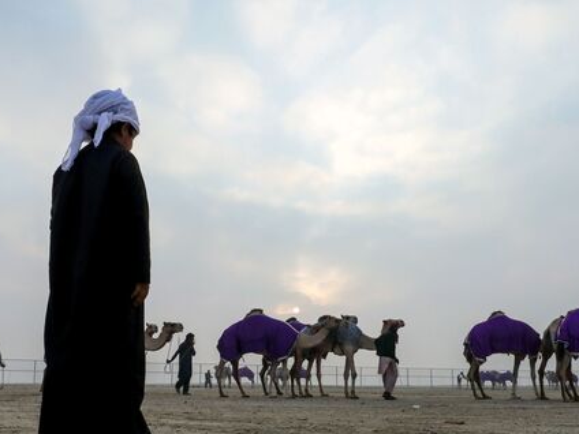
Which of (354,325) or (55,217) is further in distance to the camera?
(354,325)

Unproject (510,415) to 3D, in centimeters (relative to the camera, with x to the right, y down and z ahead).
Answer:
(336, 303, 1211)

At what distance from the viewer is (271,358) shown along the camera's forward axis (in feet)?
74.8

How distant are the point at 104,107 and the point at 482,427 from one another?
545 cm

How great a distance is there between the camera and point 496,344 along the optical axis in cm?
2139

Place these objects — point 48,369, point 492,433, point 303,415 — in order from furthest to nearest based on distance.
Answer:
point 303,415 → point 492,433 → point 48,369

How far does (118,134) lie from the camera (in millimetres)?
6609

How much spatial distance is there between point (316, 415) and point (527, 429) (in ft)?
11.8

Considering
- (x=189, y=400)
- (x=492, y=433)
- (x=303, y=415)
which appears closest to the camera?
(x=492, y=433)

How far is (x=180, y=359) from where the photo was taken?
2735cm

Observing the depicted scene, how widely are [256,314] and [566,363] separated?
28.3 ft

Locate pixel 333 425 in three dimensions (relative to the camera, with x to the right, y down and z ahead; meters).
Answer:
(0.50, 2.35, 9.05)

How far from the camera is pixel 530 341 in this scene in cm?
2135

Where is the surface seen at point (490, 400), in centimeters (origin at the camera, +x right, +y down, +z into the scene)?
(523, 477, 2070)

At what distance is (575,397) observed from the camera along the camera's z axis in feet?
64.7

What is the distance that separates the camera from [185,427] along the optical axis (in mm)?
8166

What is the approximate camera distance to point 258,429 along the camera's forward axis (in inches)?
312

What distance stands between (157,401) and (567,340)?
950 cm

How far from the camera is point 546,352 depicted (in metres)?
21.7

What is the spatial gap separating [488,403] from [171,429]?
12275 mm

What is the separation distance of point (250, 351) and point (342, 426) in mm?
14193

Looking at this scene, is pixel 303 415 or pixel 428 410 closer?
pixel 303 415

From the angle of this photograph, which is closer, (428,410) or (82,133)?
(82,133)
